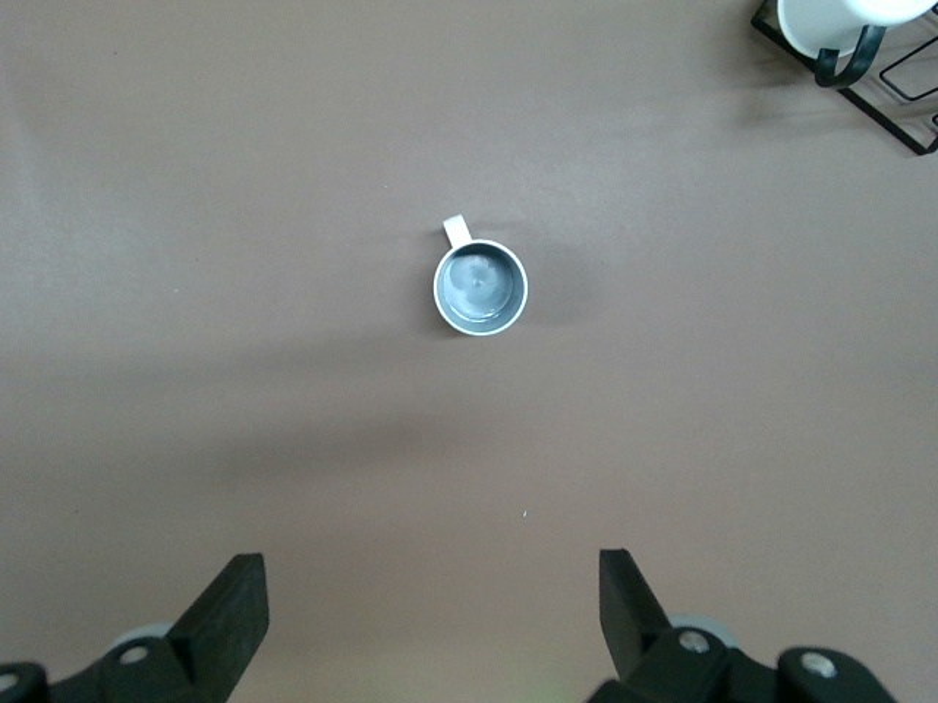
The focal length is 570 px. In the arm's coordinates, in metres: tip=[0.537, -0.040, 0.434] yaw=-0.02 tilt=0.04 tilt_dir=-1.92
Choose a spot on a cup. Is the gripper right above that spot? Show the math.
Cup: pixel (479, 281)
Where the gripper would land: (463, 347)
Error right in the image ≈ 0.019 m
Error up in the image ≈ 0.068 m
Image right, in the arm's axes = (cos(yaw), sin(yaw)) = (cos(-0.02), sin(-0.02)) = (1.000, -0.020)
Image up, in the arm's axes = (-sin(yaw), cos(yaw)) = (0.020, 1.000)
Move = error right × image right + error up × image up = 0.019 × (1.000, -0.020) + 0.068 × (0.020, 1.000) = (0.020, 0.068) m
Target = tip + move = (0.537, -0.040) + (0.020, 0.068) = (0.557, 0.028) m
Distance to move = √(0.020² + 0.068²) = 0.071 m
Lined up (within 0.02 m)? 0.071 ≥ 0.02, so no
